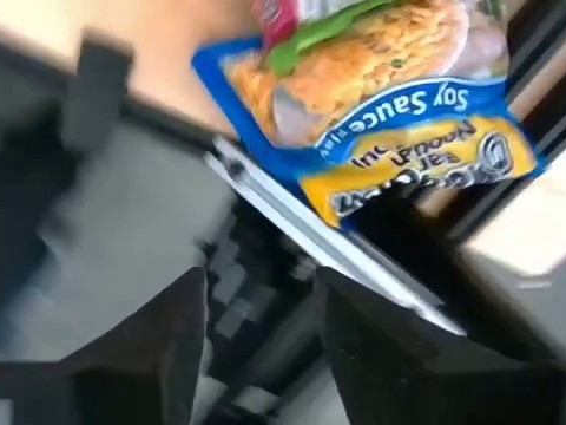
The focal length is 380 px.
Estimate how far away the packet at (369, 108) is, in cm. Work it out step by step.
Real span ~ 12.3 cm
Opposite edges: (244, 143), (506, 71)
Span in the image = sqrt((506 - 244)**2 + (143 - 71)**2) = 272 px
Depth = focal length * real span / span in the image = 380 * 12.3 / 272 = 17.2 cm
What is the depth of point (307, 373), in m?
0.328
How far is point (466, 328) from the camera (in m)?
0.168
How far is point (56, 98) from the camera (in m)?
0.195
